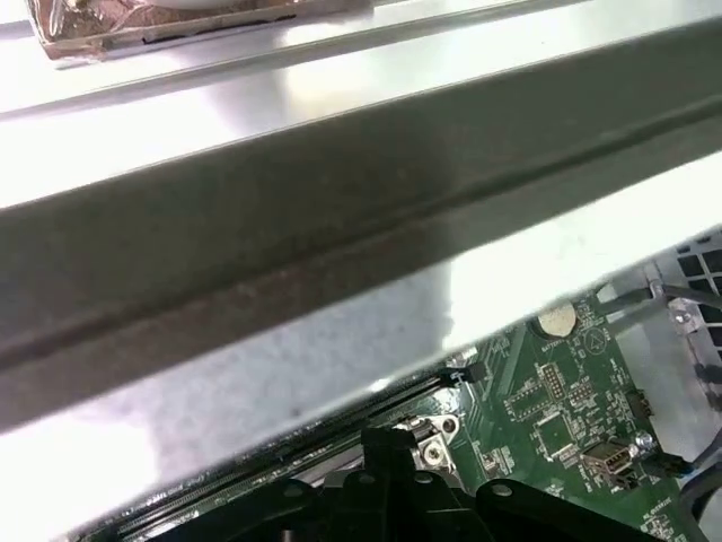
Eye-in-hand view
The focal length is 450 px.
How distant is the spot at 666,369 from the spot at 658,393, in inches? 0.5
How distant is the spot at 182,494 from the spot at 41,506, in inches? 6.2
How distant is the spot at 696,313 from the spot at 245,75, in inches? 10.4
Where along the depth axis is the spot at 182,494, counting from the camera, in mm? 159
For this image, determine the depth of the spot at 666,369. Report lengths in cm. 23.6
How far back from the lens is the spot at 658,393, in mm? 233
